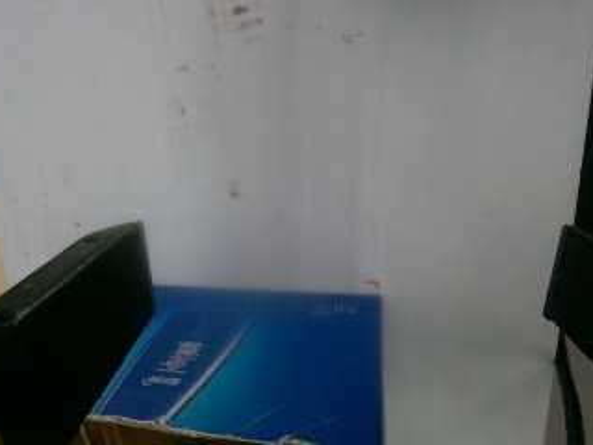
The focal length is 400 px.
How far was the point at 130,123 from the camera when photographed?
1.085 feet

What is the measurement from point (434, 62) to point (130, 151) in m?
0.25

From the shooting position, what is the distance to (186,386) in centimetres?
22.6

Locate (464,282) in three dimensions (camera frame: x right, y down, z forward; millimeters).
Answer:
(133, 48, 314)

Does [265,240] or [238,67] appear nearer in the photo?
[238,67]

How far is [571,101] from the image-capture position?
0.26 m

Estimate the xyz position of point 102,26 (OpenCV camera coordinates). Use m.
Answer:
(-0.149, -0.151, 0.313)

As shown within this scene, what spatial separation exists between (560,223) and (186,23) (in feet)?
1.03

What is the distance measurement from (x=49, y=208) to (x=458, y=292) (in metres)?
0.36

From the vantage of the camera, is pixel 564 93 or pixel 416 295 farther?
pixel 416 295

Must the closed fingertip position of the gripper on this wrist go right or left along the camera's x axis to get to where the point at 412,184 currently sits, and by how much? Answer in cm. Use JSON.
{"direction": "right", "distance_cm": 7.4}

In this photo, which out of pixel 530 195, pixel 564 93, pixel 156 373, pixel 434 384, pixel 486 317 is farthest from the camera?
pixel 434 384

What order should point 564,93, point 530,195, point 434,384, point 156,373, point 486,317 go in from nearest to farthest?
point 156,373 → point 564,93 → point 530,195 → point 486,317 → point 434,384

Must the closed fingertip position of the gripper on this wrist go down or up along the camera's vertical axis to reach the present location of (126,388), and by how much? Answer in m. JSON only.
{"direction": "down", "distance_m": 0.085}

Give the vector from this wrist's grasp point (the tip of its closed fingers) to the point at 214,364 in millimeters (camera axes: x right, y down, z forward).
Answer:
(-63, 79, 132)

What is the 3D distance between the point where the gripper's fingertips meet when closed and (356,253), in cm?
21.4

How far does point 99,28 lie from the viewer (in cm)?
31.4

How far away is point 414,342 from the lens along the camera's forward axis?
33.6 cm

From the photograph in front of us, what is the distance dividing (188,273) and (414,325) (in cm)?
20.0

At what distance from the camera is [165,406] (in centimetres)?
21.0

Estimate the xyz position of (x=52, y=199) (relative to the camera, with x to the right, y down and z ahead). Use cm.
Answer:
(-21.8, -2.1, 36.6)

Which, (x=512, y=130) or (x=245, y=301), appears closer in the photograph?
(x=512, y=130)

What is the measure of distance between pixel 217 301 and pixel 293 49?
20.4cm

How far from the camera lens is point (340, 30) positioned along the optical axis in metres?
0.28

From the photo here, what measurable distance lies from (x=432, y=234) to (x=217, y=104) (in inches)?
7.63

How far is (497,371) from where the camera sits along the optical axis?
1.083 ft

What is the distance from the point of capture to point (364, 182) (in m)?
0.31
